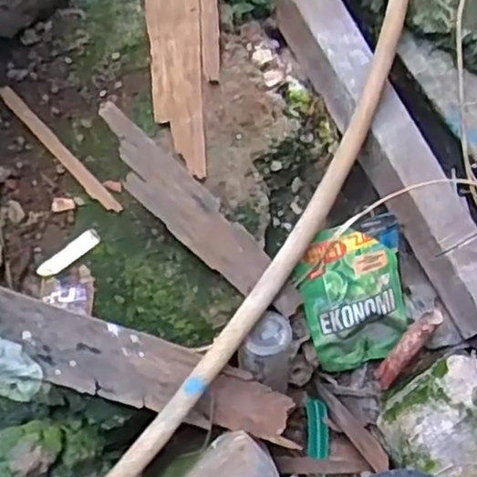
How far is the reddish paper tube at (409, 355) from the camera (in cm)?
67.9
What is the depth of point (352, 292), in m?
0.647
